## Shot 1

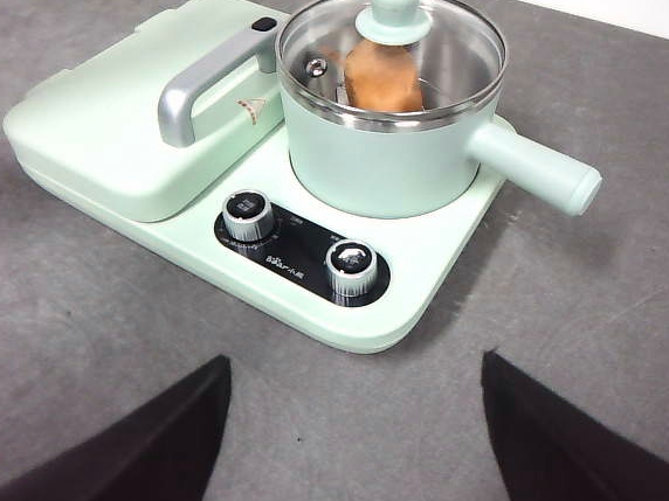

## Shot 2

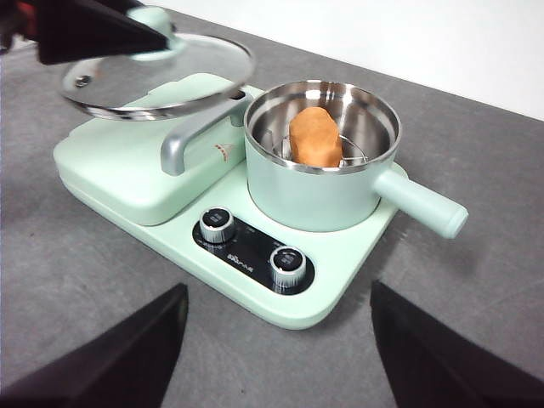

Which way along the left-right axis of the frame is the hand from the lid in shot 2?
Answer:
right
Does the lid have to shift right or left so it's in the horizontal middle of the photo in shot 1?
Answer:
left
